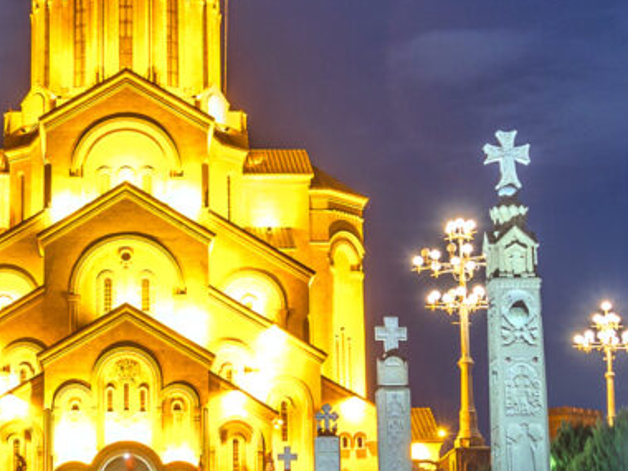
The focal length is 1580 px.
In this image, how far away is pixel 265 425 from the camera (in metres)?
52.6

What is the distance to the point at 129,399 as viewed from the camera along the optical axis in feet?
172

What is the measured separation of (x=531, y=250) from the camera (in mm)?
21256

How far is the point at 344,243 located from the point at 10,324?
661 inches

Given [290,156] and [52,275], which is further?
[290,156]

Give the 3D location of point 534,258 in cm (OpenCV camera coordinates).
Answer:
(290, 31, 2144)

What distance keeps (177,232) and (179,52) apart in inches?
432

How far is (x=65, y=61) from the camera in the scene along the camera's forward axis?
215 feet

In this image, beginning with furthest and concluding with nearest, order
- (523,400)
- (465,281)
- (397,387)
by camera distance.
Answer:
(465,281)
(397,387)
(523,400)

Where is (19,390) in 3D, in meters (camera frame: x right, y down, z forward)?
(-9.91, 5.23, 52.51)

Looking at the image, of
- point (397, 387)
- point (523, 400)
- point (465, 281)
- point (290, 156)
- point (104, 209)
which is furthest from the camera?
point (290, 156)

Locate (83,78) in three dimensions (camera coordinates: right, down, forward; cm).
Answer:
(-963, -656, 6548)

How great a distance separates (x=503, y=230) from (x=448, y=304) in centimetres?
2823

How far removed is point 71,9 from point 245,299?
583 inches

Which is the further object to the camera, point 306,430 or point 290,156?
point 290,156

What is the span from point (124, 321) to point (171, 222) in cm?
665

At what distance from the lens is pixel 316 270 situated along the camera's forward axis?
219ft

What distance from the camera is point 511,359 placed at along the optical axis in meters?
20.6

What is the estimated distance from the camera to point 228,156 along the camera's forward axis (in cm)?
6519

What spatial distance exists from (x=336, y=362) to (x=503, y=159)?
41.9 meters

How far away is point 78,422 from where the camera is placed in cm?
5232

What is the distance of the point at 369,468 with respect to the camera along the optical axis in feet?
181

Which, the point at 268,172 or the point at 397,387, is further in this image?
the point at 268,172
